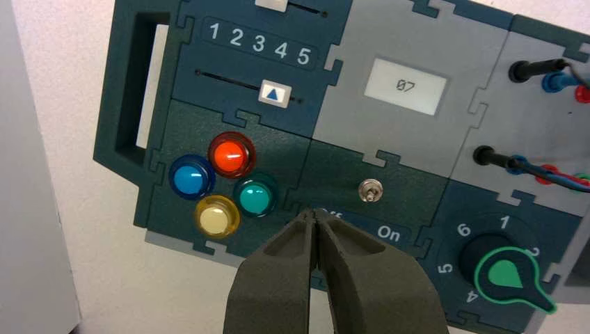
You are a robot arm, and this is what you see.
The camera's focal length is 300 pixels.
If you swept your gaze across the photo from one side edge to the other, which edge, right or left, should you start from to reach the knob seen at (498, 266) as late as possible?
Left.

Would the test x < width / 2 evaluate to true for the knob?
No.

